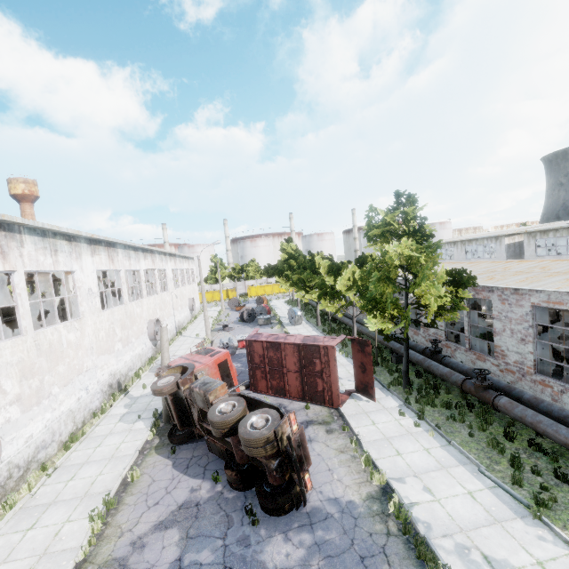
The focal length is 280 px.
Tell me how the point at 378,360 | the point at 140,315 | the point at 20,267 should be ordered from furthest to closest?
the point at 140,315
the point at 378,360
the point at 20,267

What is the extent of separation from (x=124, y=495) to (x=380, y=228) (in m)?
14.9

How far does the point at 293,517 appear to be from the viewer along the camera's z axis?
809cm

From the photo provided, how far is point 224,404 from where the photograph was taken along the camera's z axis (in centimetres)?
962

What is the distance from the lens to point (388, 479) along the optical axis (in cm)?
891

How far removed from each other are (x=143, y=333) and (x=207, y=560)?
19.6 meters

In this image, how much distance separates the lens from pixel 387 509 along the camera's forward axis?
803cm

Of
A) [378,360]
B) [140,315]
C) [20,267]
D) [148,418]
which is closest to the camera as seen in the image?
[20,267]

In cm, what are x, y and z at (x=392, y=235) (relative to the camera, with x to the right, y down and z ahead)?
(529, -242, 1393)

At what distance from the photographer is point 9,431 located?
403 inches

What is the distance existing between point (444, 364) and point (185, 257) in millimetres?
38661

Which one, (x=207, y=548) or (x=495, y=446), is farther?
(x=495, y=446)

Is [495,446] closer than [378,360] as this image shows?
Yes

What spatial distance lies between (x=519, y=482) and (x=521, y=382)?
266 inches

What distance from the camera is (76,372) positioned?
47.4 ft

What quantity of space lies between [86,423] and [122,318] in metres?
7.36

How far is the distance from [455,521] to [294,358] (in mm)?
8523

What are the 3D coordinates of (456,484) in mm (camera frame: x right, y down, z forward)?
(5215, 6078, 8625)

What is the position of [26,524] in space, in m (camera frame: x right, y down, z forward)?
(-7.99, 7.44, 8.80)

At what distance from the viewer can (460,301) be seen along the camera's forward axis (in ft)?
43.3

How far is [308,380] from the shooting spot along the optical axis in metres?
14.3

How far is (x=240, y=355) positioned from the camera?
2373 cm
